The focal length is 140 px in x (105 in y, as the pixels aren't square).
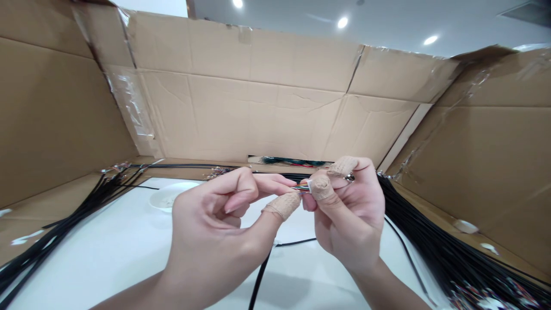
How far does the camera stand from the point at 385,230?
389 millimetres

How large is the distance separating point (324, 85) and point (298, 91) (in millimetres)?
94

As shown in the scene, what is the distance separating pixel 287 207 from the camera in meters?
0.10

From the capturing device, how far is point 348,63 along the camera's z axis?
46.3 centimetres

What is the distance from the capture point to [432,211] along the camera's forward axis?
0.49 meters

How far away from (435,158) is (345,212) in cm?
72.8

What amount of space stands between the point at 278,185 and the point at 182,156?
27.68 inches

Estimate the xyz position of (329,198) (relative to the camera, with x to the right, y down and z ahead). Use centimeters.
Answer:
(3.9, 4.7, 11.0)

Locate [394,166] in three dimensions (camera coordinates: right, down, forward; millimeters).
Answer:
(572, 86, 695)

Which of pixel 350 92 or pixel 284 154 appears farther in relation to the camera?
pixel 284 154

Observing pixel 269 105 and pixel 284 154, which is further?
pixel 284 154

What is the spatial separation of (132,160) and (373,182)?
2.816 feet

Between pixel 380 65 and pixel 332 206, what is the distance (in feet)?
2.16

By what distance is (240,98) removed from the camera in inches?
20.28

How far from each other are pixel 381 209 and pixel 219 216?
0.412ft

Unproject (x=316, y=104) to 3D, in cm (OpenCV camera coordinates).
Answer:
(13.7, -24.7, 53.4)

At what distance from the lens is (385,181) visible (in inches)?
22.35

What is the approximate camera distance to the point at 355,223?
94 millimetres

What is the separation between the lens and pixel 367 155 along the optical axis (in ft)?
2.22

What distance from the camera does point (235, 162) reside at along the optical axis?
0.67 m
